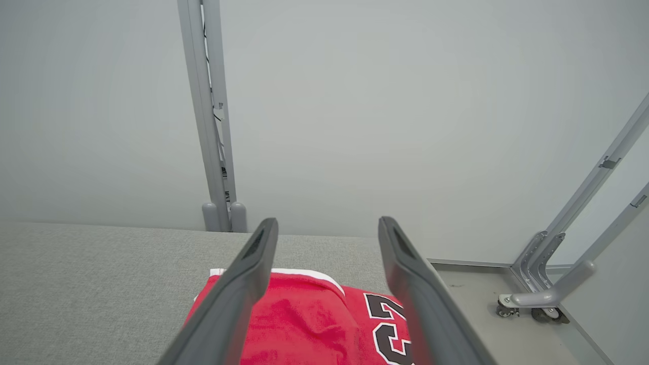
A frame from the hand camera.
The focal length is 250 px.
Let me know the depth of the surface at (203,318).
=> about 0.067 metres
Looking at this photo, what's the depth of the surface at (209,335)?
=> about 0.062 metres
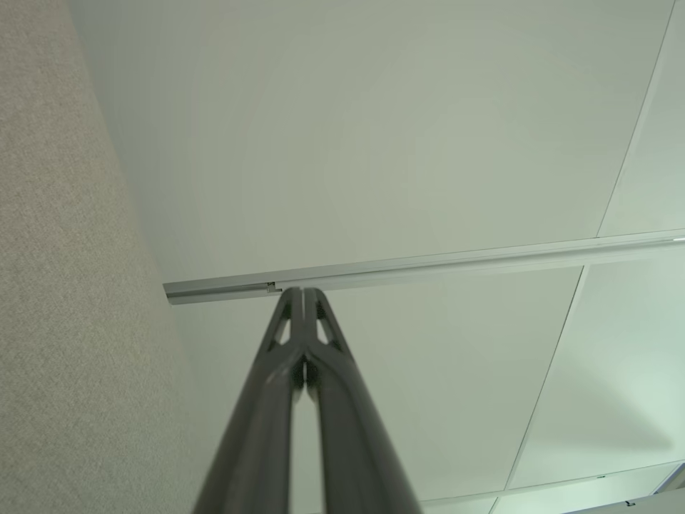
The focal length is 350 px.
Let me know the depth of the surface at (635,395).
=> about 1.149 metres
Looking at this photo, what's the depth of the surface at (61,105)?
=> about 0.256 metres
